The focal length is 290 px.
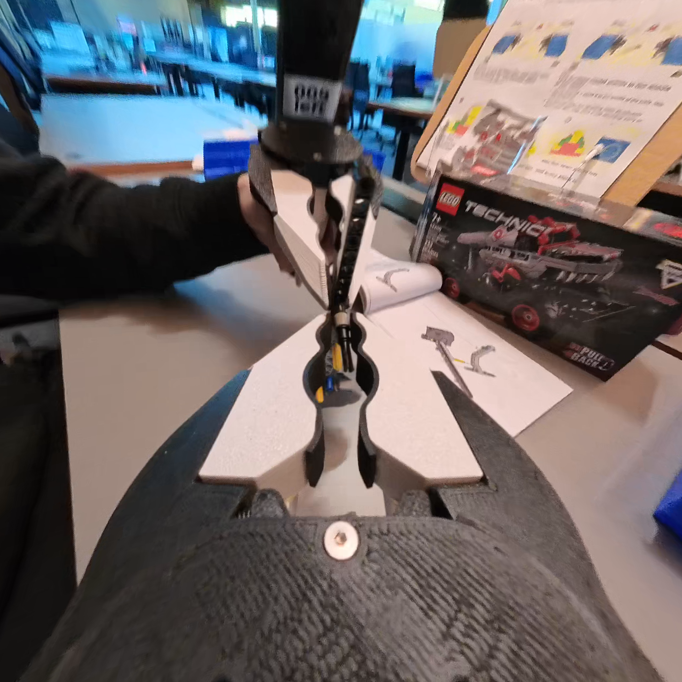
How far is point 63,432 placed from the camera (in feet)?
0.870

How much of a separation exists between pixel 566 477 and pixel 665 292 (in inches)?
7.16

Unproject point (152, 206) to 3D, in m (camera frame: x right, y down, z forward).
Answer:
(-0.185, -0.132, 0.281)

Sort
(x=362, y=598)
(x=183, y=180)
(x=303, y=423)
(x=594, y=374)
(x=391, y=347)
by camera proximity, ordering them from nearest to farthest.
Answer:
(x=362, y=598) → (x=303, y=423) → (x=391, y=347) → (x=183, y=180) → (x=594, y=374)

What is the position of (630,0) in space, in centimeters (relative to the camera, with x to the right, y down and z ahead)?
(33.3, -39.2, 32.9)

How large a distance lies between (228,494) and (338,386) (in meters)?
0.101

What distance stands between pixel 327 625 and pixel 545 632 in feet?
0.101

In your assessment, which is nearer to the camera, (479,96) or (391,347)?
(391,347)

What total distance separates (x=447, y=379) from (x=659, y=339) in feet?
1.558

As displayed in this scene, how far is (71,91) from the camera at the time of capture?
81.76 inches

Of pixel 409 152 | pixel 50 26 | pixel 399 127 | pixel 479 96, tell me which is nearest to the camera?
pixel 479 96

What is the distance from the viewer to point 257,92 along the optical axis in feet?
11.173

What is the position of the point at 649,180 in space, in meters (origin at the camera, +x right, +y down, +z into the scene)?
(0.340, -0.177, 0.315)

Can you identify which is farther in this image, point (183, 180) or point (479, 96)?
point (479, 96)

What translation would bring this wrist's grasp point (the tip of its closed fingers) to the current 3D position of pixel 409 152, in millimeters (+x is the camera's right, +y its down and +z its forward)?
(639, -1743, 2520)

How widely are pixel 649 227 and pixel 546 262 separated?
0.078 metres

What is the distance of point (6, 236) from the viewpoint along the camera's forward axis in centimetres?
25.9

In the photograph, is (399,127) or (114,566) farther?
(399,127)

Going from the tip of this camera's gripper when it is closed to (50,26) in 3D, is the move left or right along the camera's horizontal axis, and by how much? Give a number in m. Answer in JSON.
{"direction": "left", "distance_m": 4.027}

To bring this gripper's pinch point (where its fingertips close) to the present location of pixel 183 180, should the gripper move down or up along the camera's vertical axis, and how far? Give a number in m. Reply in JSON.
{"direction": "up", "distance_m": 0.149}

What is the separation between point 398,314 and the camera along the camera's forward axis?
0.364m

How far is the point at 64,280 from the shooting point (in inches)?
11.52

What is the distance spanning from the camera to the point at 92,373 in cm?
26.6

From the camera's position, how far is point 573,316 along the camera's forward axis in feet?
0.998

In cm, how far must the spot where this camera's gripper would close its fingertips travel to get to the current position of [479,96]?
50.9

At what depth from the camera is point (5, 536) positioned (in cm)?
19.8

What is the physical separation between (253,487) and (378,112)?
239.84 inches
